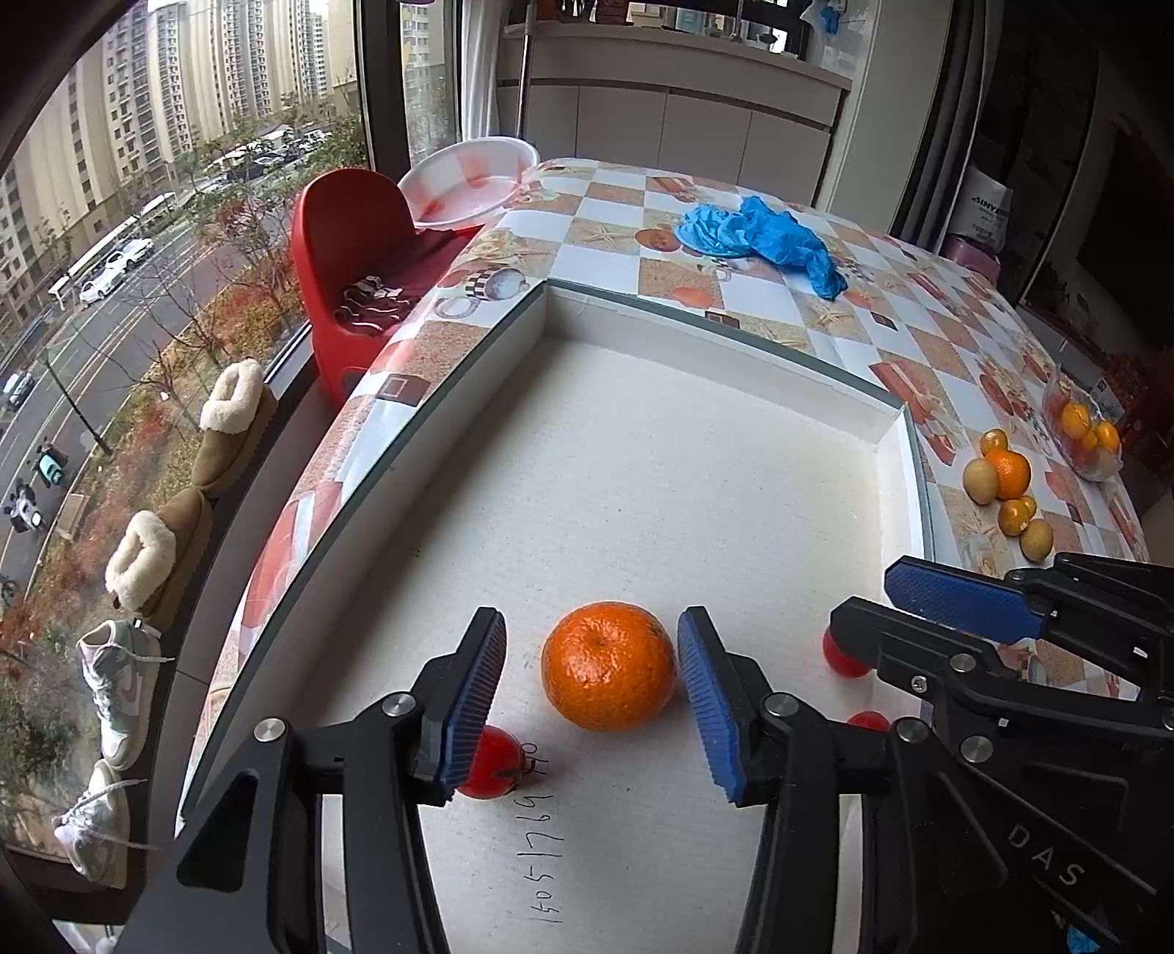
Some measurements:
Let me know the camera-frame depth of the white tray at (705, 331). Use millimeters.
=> About 216mm
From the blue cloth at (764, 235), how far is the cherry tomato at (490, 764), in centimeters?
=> About 42.3cm
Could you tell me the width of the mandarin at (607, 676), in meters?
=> About 0.037m
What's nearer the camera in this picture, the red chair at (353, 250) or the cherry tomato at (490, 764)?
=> The cherry tomato
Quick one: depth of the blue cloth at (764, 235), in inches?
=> About 13.1in
